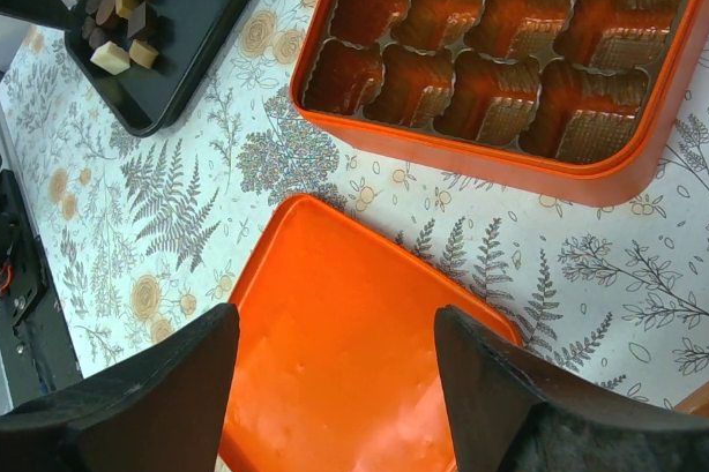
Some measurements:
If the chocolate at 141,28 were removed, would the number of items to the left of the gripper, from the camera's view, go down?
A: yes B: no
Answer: A
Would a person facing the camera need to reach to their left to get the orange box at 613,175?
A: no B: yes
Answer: B
